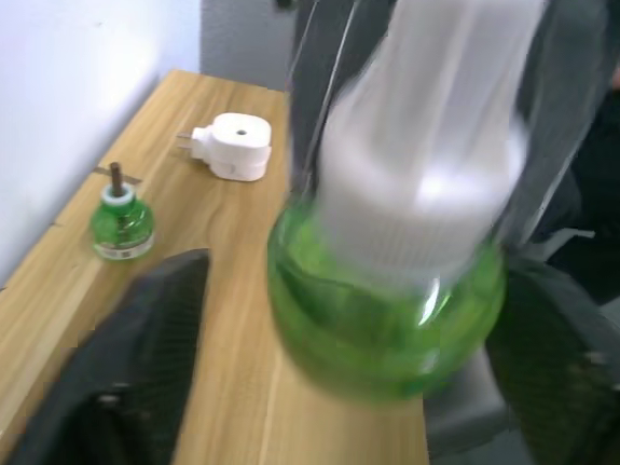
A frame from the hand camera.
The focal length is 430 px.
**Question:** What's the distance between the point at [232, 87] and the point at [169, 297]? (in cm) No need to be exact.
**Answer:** My estimate is 48 cm.

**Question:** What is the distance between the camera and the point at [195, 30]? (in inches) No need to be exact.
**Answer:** Somewhere near 23 in.

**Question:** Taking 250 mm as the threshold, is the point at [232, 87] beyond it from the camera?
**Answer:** yep

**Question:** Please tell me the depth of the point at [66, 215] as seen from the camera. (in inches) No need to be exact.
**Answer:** I'd say 13 in.

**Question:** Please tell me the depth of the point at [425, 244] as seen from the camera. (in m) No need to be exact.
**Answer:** About 0.06 m.

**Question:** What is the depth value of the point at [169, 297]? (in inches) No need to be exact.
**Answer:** 3 in or so.

